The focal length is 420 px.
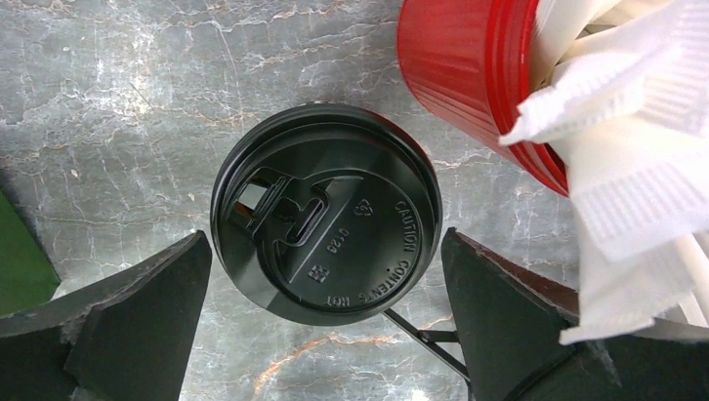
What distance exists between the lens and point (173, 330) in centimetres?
11.2

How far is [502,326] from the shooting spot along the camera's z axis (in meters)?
0.101

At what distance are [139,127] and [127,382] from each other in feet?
0.650

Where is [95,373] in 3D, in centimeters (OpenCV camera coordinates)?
(-4.7, 3.2, 7.4)

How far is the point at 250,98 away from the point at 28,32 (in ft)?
0.413

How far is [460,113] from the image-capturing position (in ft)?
0.560

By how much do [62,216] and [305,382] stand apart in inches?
8.45

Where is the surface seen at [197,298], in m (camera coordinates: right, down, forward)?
(-0.051, 0.031, 0.134)

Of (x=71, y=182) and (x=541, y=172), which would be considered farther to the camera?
(x=71, y=182)

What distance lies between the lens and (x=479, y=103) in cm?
14.0

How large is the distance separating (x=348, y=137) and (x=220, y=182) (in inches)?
1.97

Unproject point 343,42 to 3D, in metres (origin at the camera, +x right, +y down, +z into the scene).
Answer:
(-0.007, -0.091, 0.242)

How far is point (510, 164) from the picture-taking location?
0.282 metres

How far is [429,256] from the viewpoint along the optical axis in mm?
167

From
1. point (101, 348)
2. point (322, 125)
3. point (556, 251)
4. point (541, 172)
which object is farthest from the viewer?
point (556, 251)

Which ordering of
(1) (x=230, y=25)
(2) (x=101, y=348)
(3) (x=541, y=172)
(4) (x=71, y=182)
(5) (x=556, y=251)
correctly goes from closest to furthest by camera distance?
1. (2) (x=101, y=348)
2. (3) (x=541, y=172)
3. (1) (x=230, y=25)
4. (4) (x=71, y=182)
5. (5) (x=556, y=251)

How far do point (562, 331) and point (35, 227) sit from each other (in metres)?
0.309

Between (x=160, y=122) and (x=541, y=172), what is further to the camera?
(x=160, y=122)

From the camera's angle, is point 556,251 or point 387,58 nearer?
point 387,58

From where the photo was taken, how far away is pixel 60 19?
0.721ft

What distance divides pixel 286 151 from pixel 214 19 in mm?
132

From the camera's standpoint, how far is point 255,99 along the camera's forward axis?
24.8 centimetres

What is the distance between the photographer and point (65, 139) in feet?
0.802
